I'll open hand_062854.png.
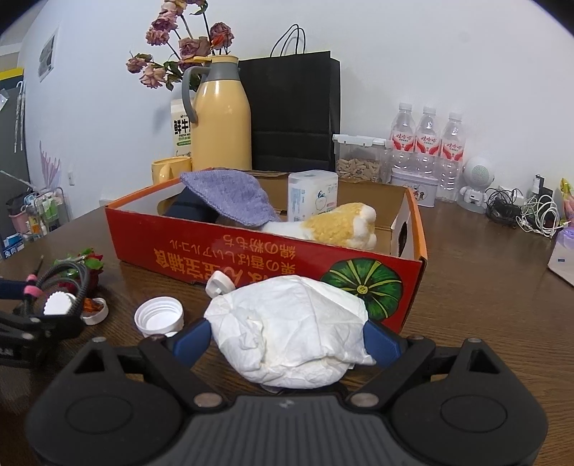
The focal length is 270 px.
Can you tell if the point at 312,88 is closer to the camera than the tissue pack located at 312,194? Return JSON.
{"estimate": false}
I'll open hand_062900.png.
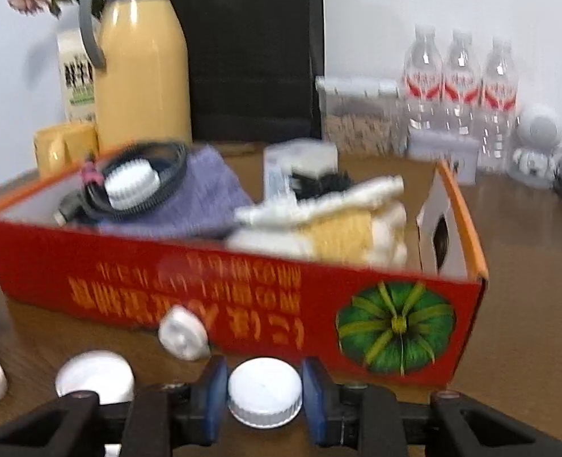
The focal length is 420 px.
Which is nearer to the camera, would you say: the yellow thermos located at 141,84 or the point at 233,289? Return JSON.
{"estimate": "point at 233,289"}
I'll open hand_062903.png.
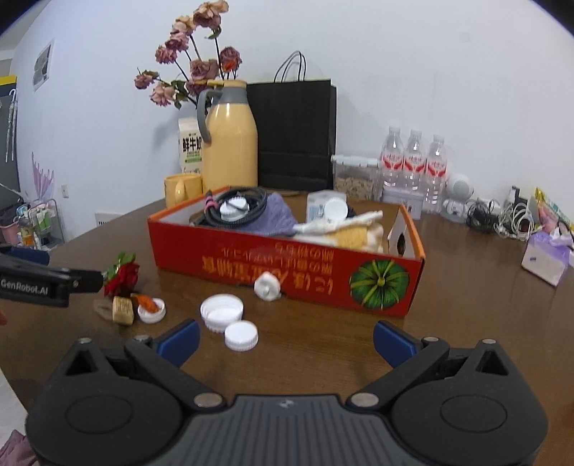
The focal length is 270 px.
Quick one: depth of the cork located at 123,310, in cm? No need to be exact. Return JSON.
{"estimate_cm": 23}
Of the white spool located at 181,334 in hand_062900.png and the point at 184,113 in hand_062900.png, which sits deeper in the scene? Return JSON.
{"estimate": "point at 184,113 in hand_062900.png"}
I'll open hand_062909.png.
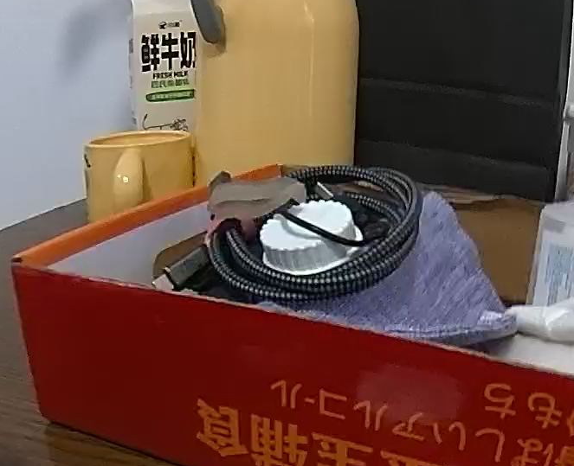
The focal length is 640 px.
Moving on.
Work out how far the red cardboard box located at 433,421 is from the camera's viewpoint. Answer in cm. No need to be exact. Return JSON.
{"estimate_cm": 16}
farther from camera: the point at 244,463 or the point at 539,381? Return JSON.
{"estimate": "point at 244,463"}
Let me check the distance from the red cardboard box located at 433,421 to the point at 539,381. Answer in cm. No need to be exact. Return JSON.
{"estimate_cm": 3}
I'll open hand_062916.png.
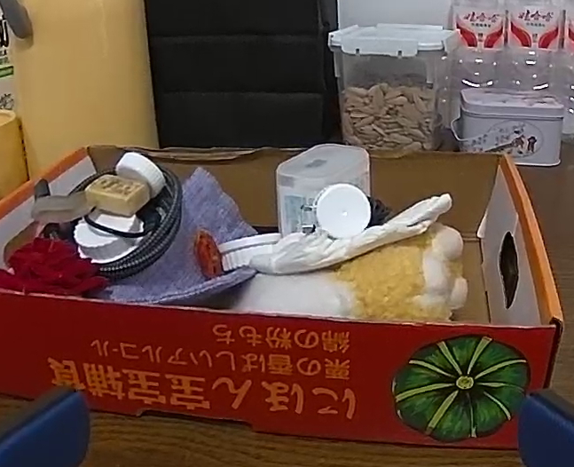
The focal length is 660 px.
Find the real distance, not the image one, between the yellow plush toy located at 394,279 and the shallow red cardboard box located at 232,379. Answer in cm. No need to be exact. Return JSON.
{"estimate_cm": 9}
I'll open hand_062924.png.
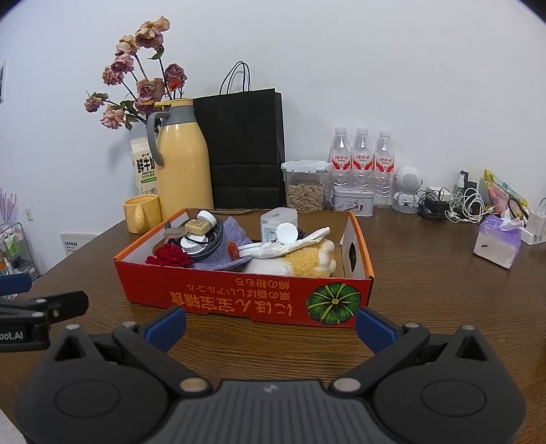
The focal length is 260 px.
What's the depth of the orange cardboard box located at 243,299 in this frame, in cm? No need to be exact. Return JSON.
{"estimate_cm": 28}
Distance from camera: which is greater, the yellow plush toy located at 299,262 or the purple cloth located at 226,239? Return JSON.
{"estimate": "purple cloth"}
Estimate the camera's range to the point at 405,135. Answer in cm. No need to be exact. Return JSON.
{"estimate_cm": 66}
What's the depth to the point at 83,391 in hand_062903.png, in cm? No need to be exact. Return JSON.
{"estimate_cm": 5}
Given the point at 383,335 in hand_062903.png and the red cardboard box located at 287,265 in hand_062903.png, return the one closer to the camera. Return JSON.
{"estimate": "point at 383,335 in hand_062903.png"}
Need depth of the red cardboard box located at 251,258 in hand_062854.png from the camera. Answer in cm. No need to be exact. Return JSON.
{"estimate_cm": 20}
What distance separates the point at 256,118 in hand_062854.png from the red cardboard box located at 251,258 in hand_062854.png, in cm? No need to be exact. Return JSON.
{"estimate_cm": 52}
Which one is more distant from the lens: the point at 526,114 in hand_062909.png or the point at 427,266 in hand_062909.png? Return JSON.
{"estimate": "point at 526,114 in hand_062909.png"}
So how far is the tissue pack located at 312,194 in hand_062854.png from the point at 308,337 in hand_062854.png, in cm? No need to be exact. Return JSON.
{"estimate_cm": 21}
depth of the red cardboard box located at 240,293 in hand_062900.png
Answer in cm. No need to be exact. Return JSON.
{"estimate_cm": 21}
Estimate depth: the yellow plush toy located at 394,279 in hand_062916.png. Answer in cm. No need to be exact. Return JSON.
{"estimate_cm": 30}
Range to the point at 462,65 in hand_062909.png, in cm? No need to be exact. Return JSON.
{"estimate_cm": 56}
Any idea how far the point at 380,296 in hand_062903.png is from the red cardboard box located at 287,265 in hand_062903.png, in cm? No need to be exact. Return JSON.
{"estimate_cm": 10}
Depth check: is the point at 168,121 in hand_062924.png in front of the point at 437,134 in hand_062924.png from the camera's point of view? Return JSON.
{"estimate": true}
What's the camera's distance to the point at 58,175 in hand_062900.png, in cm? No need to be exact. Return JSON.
{"estimate_cm": 33}
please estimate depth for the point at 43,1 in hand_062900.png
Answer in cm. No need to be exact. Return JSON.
{"estimate_cm": 54}
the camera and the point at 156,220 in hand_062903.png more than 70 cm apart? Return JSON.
{"estimate": false}
